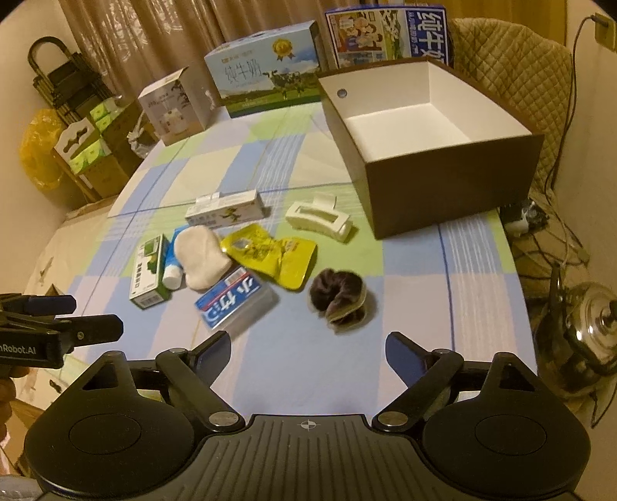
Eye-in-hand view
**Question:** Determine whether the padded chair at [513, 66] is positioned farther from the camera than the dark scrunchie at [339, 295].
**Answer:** Yes.

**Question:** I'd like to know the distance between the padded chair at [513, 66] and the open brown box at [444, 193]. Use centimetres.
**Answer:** Looks like 59.1 centimetres.

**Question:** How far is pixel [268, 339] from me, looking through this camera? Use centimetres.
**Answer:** I'd estimate 30.6 centimetres.

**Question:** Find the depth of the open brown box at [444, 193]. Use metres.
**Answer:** About 0.295 metres.

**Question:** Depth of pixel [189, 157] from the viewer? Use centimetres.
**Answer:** Its depth is about 61.9 centimetres.

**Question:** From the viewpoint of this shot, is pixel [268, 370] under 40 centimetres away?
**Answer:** Yes.

